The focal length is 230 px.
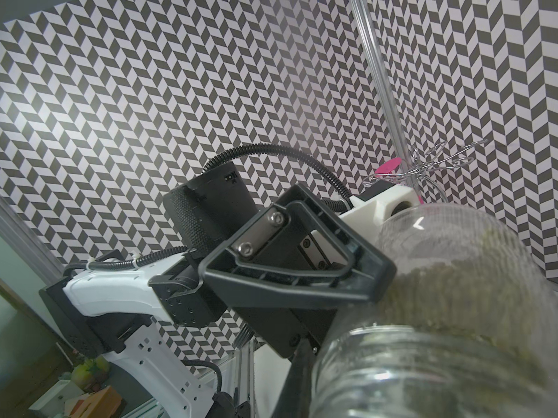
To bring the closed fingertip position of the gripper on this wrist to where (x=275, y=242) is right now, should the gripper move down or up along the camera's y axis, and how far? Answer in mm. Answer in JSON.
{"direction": "up", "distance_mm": 37}

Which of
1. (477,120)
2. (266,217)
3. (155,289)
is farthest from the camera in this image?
(477,120)

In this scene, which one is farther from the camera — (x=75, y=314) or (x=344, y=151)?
(x=344, y=151)

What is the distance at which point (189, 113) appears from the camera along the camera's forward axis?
624mm

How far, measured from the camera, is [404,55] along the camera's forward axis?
0.57 meters

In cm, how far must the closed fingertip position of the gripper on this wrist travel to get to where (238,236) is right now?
6.0

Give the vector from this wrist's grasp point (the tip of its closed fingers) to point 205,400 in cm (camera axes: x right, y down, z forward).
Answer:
(-15.1, 28.2, 35.8)

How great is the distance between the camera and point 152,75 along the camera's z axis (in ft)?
1.97

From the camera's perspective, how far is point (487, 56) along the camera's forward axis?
380 mm

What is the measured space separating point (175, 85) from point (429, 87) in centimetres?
61.4

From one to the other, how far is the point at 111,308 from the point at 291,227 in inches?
12.94

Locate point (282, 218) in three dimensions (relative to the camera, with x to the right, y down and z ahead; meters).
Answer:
(0.003, 0.005, 0.121)

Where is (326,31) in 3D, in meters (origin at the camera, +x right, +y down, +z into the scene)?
(0.134, -0.449, 0.635)

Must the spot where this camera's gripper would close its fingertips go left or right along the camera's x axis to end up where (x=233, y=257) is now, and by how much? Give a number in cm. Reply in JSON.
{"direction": "left", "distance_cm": 3.7}

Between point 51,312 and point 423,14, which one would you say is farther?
point 423,14

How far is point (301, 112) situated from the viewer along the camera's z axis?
0.67 meters

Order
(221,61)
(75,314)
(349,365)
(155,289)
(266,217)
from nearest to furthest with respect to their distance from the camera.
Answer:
1. (349,365)
2. (266,217)
3. (155,289)
4. (75,314)
5. (221,61)

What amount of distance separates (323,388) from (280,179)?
63.2cm

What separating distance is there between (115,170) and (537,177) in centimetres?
89.6

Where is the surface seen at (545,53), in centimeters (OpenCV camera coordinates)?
(38.7, -21.3, 29.7)

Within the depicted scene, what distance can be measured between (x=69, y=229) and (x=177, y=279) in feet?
1.90

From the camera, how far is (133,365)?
381 mm

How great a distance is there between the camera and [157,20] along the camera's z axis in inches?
22.89

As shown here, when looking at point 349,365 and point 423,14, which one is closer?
point 349,365

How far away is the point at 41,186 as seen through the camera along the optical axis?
24.13 inches

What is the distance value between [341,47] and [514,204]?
0.56 metres

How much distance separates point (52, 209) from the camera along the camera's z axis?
62.6 centimetres
